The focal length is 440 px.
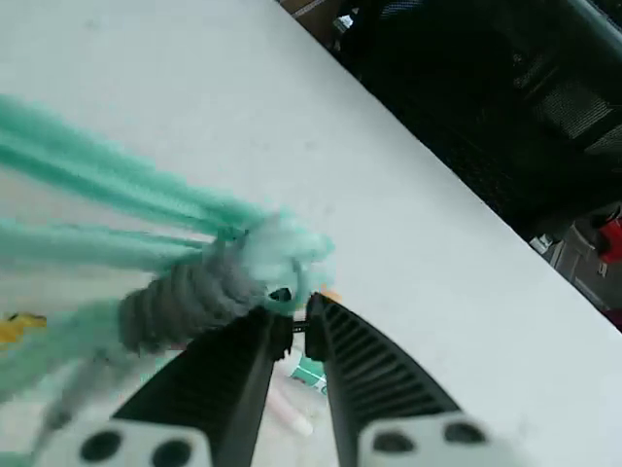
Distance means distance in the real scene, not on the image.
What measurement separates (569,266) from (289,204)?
167.0 cm

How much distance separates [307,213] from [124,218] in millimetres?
151

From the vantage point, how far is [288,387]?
0.318m

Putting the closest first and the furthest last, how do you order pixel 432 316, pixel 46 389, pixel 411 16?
pixel 46 389 < pixel 432 316 < pixel 411 16

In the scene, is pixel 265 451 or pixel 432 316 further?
pixel 432 316

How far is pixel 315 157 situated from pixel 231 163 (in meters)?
0.086

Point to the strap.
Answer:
(98,175)

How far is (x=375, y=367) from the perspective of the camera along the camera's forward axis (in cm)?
10.1

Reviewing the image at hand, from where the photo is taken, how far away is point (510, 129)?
589 millimetres

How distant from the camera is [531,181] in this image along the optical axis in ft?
2.066

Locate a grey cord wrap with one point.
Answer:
[190, 303]

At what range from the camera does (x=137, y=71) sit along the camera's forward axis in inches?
15.49

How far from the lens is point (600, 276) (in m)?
1.771

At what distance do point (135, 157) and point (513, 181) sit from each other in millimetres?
518

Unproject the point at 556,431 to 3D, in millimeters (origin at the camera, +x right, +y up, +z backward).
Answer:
(213, -178, -396)

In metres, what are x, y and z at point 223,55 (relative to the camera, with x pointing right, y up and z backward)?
(-0.098, 0.179, -0.443)

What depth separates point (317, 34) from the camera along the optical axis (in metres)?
1.415

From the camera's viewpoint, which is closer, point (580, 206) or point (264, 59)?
point (264, 59)

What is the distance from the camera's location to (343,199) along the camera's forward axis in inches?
16.55
